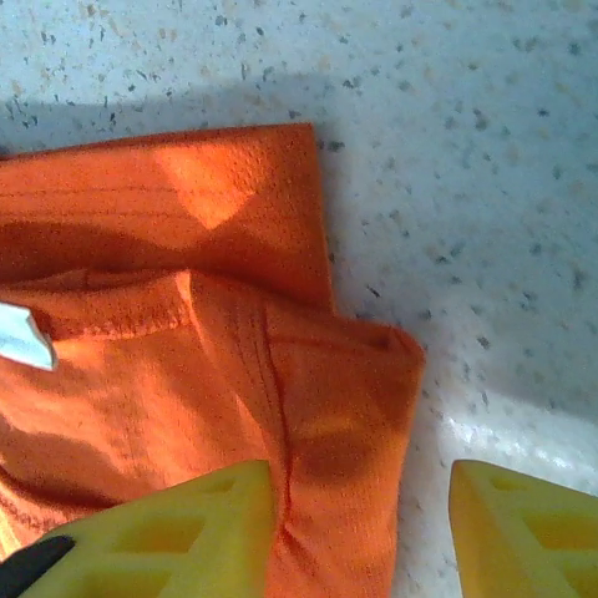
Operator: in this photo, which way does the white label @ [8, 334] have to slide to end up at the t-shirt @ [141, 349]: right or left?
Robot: right
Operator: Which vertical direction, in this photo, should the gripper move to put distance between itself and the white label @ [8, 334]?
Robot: down
